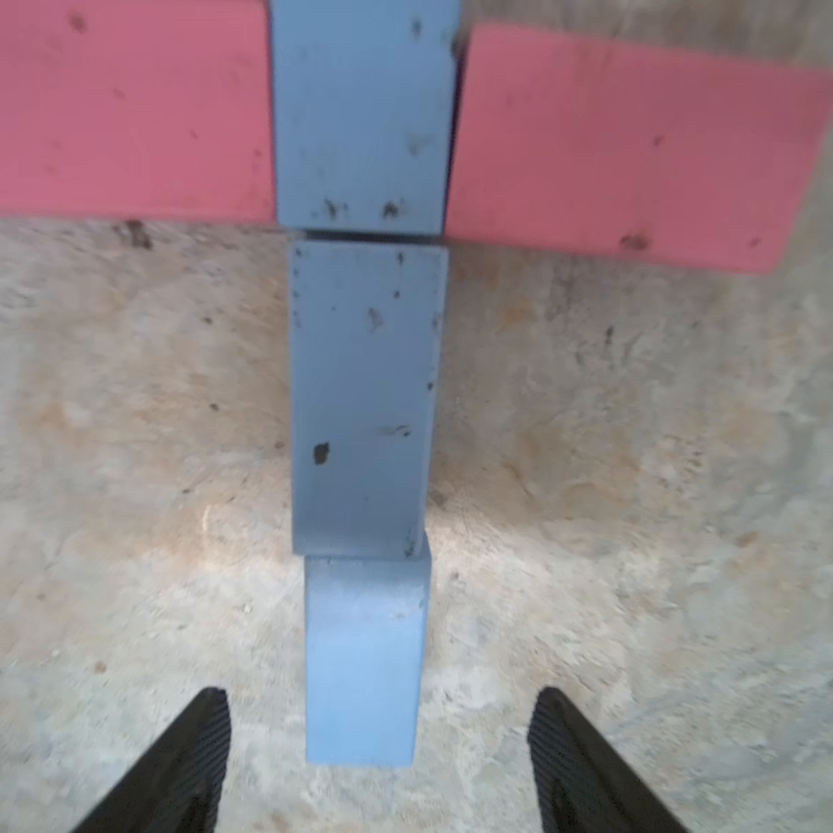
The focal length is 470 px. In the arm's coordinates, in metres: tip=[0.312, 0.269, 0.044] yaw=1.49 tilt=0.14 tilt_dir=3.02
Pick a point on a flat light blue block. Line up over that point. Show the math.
Flat light blue block: pixel (362, 664)
Spot straight below the gripper: (378, 643)
Offset right in the picture ≈ -0.004 m
Offset up in the picture ≈ -0.006 m
Picture right, in the arm's axes = (cos(yaw), sin(yaw)) = (cos(1.49), sin(1.49)) = (0.081, 0.997)
Picture up, in the arm's axes = (-sin(yaw), cos(yaw)) = (-0.997, 0.081)
Move = offset right · picture right + offset up · picture up = -0.004 · (0.081, 0.997) + (-0.006) · (-0.997, 0.081) = (0.006, -0.004) m
Goal = tip + move = (0.312, 0.269) + (0.006, -0.004) = (0.318, 0.265) m
Distance to move = √(0.006² + (-0.004)²) = 0.007 m
Lined up to begin with (within 0.02 m)? 0.007 < 0.02, so yes
